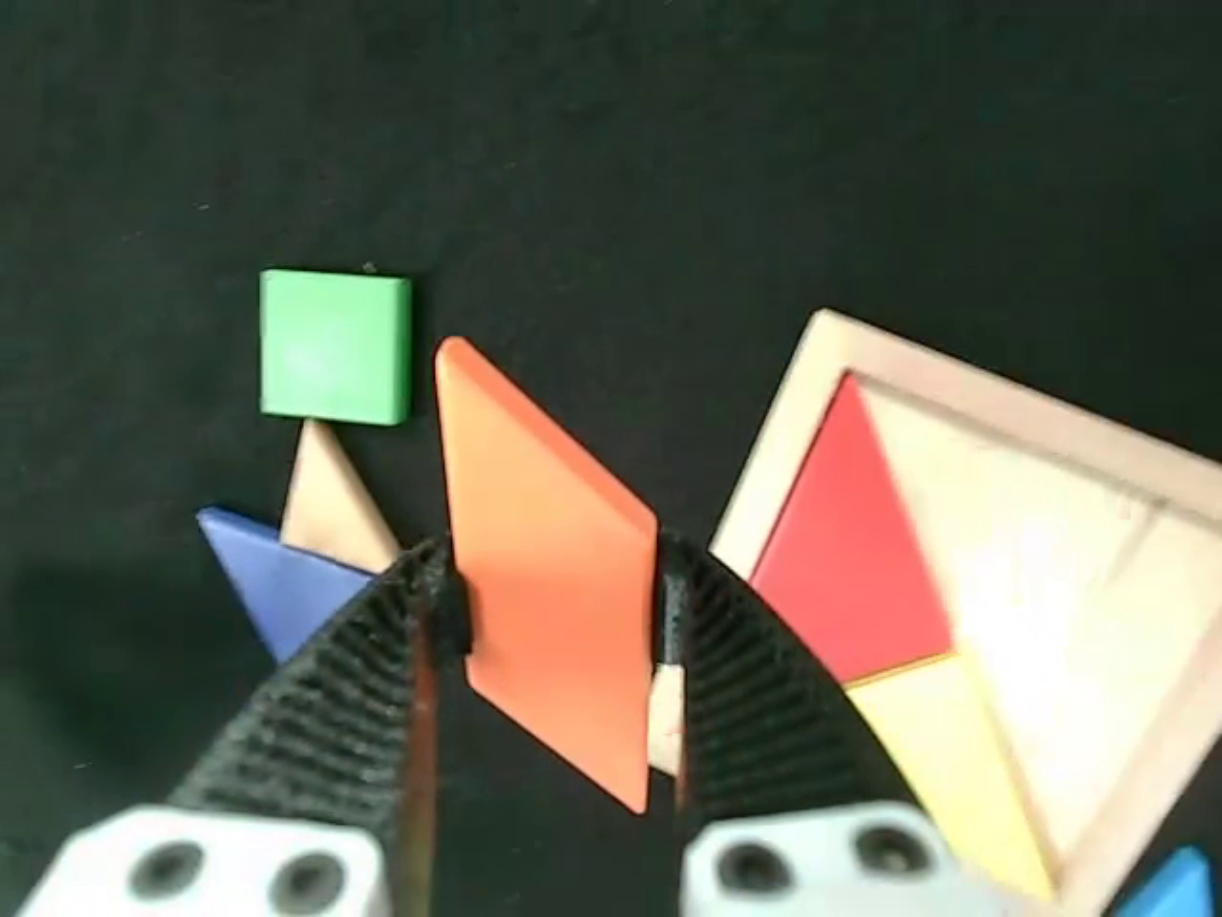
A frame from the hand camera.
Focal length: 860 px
| farther one between the blue triangle near (x=291, y=591) and the orange parallelogram near (x=554, y=539) | the blue triangle |
| width (the green square near (x=337, y=329)) | 3.6 centimetres |
